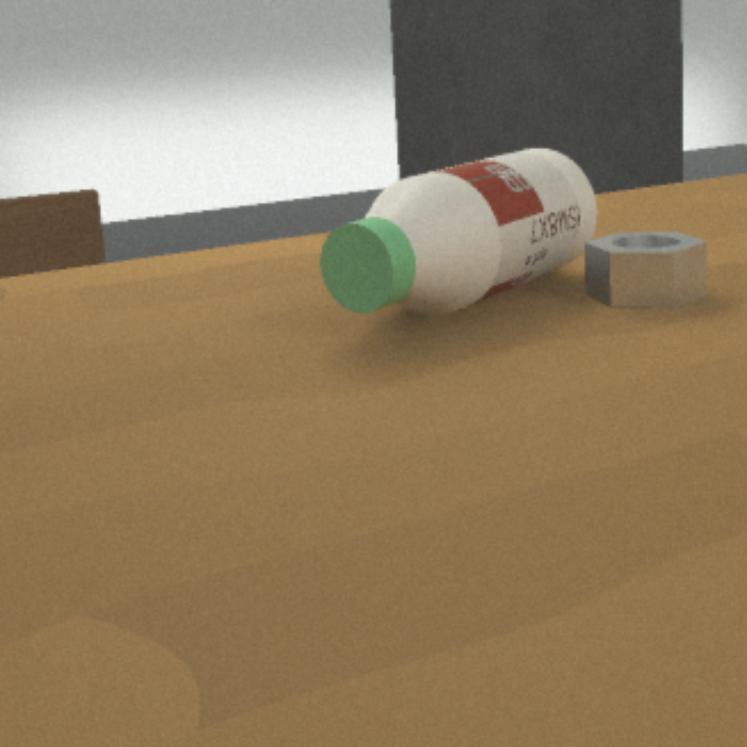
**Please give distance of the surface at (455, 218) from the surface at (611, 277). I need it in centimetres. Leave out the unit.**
6

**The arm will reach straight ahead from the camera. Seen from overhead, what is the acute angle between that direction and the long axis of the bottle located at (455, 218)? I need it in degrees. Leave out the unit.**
37

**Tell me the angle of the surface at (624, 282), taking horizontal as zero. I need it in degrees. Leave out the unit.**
90

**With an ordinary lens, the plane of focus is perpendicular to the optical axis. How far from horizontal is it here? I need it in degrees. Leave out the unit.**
74

